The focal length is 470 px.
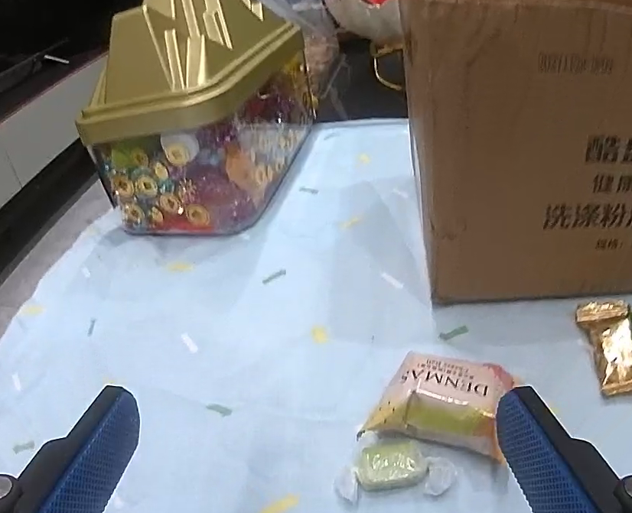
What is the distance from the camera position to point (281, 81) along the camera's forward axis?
353 millimetres

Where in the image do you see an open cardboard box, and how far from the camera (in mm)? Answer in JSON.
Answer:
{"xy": [605, 138], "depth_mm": 165}

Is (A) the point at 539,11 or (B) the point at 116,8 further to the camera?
(B) the point at 116,8

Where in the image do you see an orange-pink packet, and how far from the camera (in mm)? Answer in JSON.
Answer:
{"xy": [437, 403], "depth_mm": 163}

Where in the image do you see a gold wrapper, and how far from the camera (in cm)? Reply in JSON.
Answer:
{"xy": [618, 355], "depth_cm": 18.1}

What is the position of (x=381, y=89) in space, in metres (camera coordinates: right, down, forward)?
(0.075, -0.193, 0.517)

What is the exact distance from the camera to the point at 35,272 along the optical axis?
43.16 inches

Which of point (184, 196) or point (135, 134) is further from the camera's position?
point (184, 196)

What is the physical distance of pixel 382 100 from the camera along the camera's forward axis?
1.601 ft

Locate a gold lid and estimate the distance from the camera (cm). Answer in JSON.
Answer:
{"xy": [200, 108], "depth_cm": 26.1}

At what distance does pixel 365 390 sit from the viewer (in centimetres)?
20.4

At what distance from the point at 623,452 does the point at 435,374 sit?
91 millimetres

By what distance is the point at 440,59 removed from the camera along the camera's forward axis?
0.158 meters

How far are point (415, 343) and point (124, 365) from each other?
15.3cm

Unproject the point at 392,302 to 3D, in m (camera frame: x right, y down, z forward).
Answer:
(0.040, 0.024, 0.245)

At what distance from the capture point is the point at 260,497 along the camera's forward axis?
0.554 feet

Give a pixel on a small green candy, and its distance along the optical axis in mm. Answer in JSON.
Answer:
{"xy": [388, 462], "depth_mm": 166}

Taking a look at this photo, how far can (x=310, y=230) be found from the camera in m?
0.309

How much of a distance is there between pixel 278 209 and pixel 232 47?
0.121m

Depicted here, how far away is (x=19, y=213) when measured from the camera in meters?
1.115

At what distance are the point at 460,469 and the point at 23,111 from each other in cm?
134.3

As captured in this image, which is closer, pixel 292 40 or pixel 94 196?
pixel 292 40
